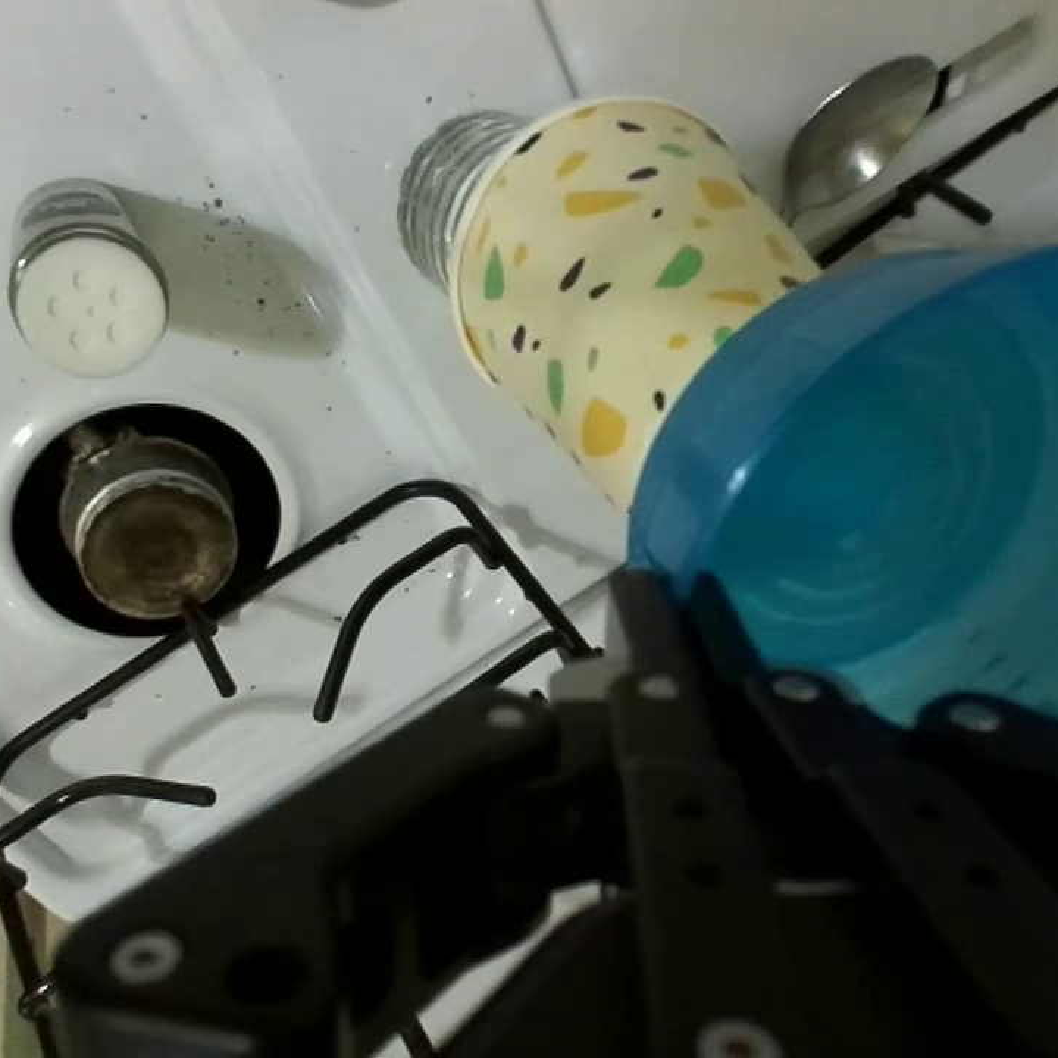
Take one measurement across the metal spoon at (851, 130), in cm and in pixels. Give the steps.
Physical size ≈ 3.3 cm
Edges: (823, 102), (885, 164)
Size in the image = √((885 - 823)² + (164 - 102)²) = 88 px
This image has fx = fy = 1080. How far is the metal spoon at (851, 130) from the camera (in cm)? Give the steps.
Depth = focal length × physical size / size in the image = 1080 × 3.3 / 88 = 40.5 cm
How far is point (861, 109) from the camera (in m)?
0.386
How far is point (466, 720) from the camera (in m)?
0.119
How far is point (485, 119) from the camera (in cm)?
35.2
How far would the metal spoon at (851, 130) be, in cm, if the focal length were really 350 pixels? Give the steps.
Depth = focal length × physical size / size in the image = 350 × 3.3 / 88 = 13.1 cm
